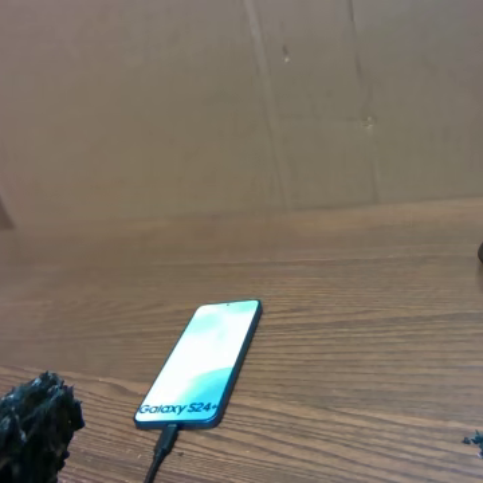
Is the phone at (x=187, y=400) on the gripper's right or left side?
left
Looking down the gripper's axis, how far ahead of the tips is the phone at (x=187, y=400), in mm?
193
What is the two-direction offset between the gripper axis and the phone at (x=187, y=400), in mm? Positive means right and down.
(-83, 193)
